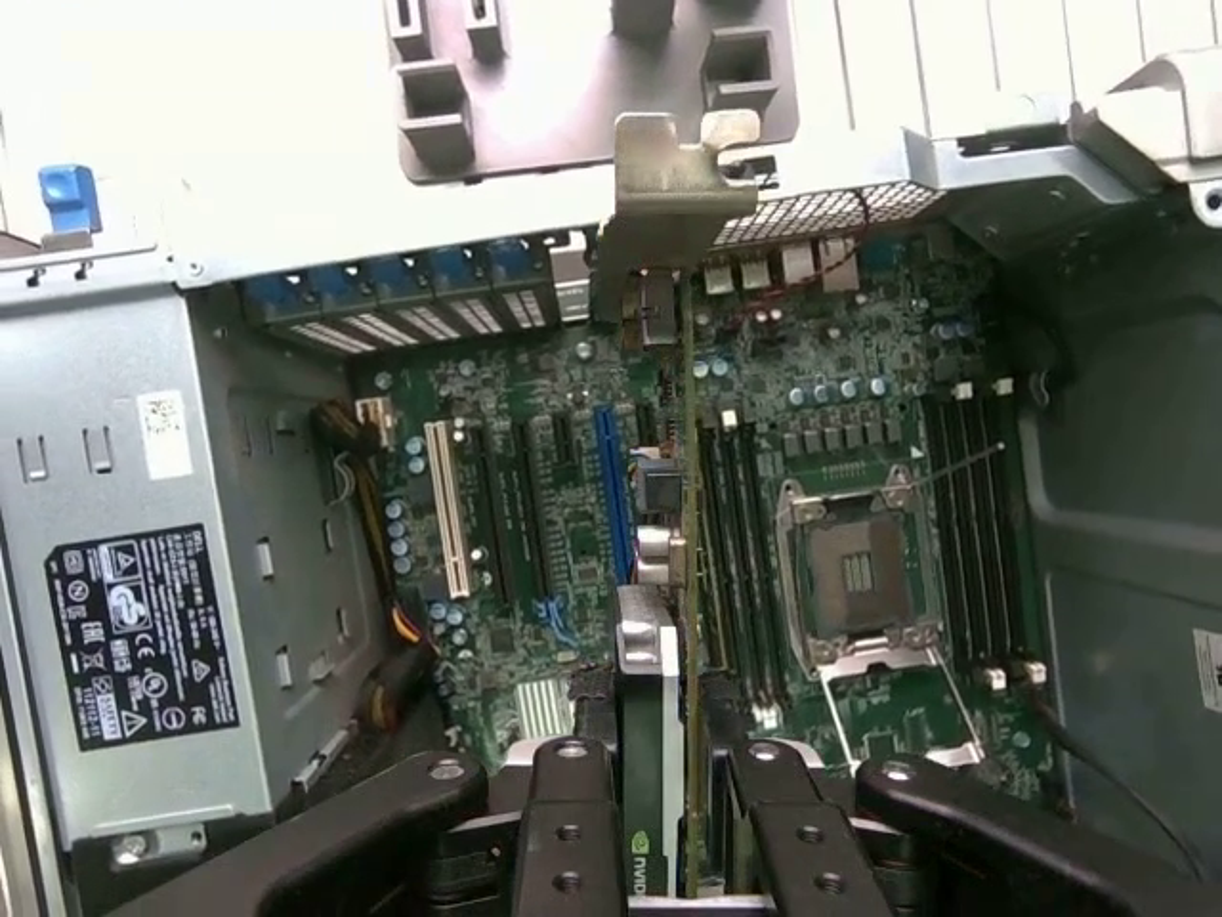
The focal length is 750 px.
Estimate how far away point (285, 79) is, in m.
0.381
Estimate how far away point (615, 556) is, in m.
0.371
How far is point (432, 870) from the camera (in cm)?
9.6
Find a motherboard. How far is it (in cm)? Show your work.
Pixel: (863, 511)
Endpoints: (399, 582), (1023, 511)
Size in pixels = sqrt((1023 - 399)^2 + (582 - 511)^2) = 628 px
Physical size: about 31.7 cm
Depth = focal length * physical size / size in pixels = 750 * 31.7 / 628 = 37.9 cm
